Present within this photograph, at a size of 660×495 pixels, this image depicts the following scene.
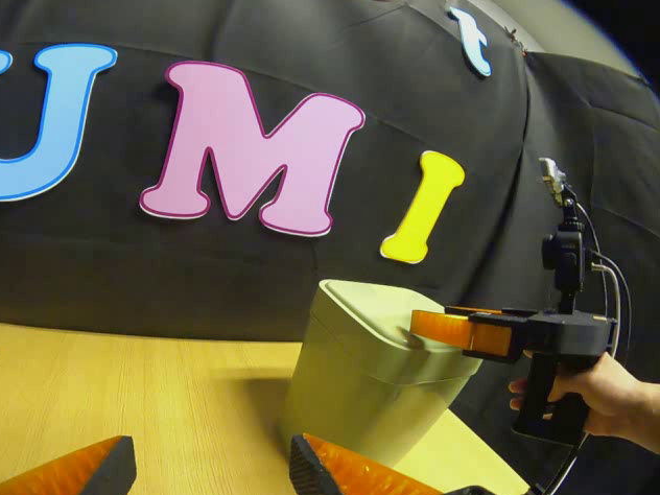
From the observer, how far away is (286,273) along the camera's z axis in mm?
634

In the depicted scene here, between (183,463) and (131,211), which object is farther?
(131,211)

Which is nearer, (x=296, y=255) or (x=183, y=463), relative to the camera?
(x=183, y=463)

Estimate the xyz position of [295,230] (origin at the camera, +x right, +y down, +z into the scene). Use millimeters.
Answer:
(-59, -34, 576)

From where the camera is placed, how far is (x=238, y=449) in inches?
15.41

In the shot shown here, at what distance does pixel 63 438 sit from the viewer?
0.267 m

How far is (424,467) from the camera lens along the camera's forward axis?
462 millimetres

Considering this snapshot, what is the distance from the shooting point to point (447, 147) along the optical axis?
62.4 cm

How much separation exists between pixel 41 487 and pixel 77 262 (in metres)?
0.502

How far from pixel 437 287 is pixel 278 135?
53.0 cm

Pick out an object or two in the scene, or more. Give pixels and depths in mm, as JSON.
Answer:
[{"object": "wooden table", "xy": [126, 399], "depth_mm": 401}, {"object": "pale green desktop bin", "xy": [368, 383], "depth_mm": 340}]

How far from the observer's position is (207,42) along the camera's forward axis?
368mm

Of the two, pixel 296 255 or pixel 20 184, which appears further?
pixel 296 255

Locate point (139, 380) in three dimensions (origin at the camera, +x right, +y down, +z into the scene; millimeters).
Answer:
(-311, 257, 455)

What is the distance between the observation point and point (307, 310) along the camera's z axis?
71.0 cm

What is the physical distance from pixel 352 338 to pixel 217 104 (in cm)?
39.7

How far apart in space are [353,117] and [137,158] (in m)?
0.356

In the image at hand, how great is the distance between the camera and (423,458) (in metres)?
0.484
